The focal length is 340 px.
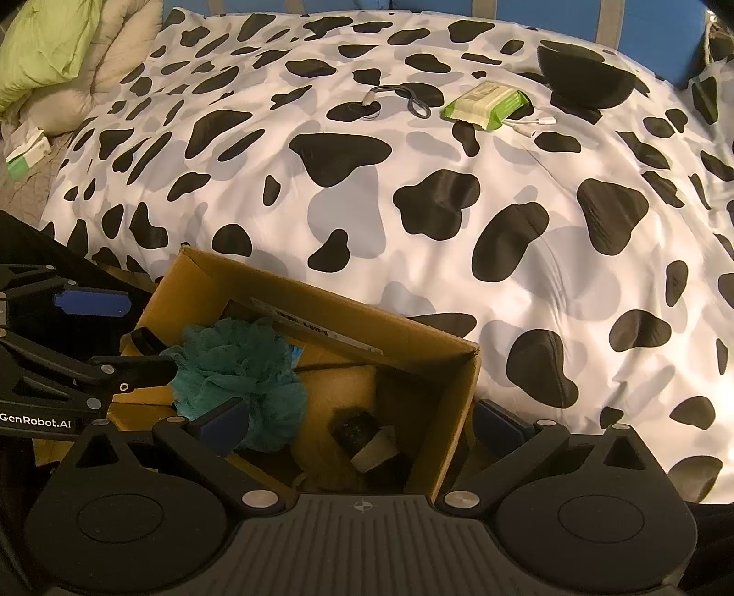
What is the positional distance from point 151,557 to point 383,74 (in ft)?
1.64

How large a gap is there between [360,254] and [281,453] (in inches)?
7.86

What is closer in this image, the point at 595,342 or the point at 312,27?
the point at 595,342

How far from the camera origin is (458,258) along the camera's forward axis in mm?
251

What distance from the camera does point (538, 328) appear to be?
0.23 meters

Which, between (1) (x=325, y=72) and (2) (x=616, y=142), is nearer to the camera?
(2) (x=616, y=142)

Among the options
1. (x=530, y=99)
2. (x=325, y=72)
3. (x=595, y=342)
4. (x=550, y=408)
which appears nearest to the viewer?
(x=595, y=342)

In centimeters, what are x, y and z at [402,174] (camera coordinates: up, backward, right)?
(12.4, -27.8, 3.4)

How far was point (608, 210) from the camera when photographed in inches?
8.93

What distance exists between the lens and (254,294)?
11.05 inches

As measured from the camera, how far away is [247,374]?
26.6cm

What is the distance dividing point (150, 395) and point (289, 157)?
264 millimetres

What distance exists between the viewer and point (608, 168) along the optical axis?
9.55 inches

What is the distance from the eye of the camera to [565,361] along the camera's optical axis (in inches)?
8.89

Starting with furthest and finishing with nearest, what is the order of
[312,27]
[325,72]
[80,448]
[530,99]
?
1. [312,27]
2. [325,72]
3. [530,99]
4. [80,448]

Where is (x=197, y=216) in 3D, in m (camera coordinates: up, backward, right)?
(0.106, -0.315, -0.171)

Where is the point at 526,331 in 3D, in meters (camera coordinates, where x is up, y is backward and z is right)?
(-0.009, -0.235, 0.122)

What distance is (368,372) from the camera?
13.73 inches

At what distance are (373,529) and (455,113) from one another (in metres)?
0.36

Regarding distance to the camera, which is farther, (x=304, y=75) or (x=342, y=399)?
(x=304, y=75)

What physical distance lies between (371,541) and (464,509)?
0.02m

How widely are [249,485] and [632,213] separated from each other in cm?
32.8

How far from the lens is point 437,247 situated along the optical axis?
257 mm
